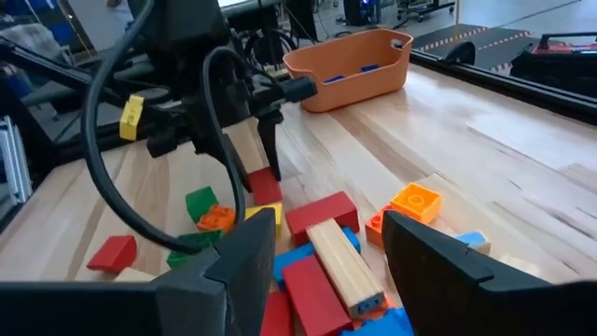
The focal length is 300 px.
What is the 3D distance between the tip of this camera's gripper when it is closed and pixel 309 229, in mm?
137

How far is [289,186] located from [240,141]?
168mm

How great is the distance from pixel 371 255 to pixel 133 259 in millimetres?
241

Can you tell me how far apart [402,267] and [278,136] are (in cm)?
39.4

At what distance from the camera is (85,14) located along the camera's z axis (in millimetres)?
3874

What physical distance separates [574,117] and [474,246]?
0.267m

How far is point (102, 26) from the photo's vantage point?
4.013 m

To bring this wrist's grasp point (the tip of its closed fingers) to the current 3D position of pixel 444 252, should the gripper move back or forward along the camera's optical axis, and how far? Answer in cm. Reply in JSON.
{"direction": "back", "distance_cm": 3.6}

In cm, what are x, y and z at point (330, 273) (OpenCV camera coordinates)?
(1.9, 7.0, 20.6)

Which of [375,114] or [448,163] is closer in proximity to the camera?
[448,163]

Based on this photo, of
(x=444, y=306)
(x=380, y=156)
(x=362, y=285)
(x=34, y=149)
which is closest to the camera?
(x=444, y=306)

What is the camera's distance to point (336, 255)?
0.712 ft

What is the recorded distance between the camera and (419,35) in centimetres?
363.2

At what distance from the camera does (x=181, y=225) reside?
0.341 metres

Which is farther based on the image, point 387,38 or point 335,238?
point 387,38

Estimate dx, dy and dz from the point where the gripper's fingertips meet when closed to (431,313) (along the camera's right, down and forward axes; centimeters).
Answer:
(2.3, 1.9, -3.0)

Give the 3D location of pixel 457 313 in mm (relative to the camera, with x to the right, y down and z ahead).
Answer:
(35, 32, 68)

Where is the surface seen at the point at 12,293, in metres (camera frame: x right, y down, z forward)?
(-0.033, 0.014, 0.034)

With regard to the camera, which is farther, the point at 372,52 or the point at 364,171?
the point at 372,52

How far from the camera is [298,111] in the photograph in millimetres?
536

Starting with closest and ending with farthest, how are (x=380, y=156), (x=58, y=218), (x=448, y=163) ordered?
(x=448, y=163)
(x=380, y=156)
(x=58, y=218)

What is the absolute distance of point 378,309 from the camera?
190 millimetres

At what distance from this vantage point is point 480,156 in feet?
1.092

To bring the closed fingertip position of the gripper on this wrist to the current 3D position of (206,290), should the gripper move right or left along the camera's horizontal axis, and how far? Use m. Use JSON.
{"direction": "left", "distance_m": 0.028}

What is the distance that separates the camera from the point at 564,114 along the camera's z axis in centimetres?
36.1

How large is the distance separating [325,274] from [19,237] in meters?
0.422

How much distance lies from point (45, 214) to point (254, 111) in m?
0.359
